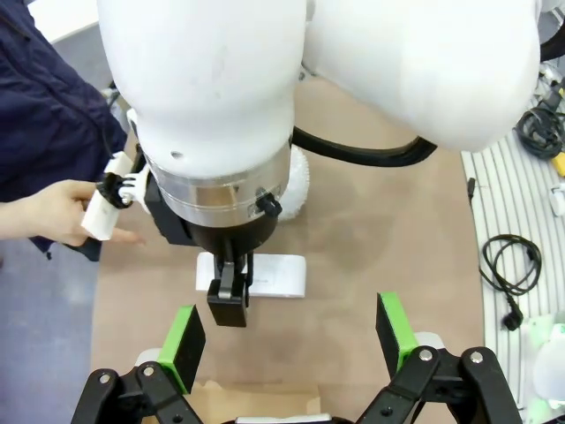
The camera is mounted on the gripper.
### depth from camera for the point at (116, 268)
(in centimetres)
That's 46.1 centimetres.

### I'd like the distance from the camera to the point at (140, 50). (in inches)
The depth is 3.6 inches.

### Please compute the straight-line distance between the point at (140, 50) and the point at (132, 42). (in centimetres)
My estimate is 0.4 centimetres.

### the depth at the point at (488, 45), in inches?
The point at (488, 45) sits about 3.5 inches away.

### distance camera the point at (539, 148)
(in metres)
The point at (539, 148) sits about 0.593 metres away.

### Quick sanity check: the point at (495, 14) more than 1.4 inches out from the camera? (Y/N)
Y

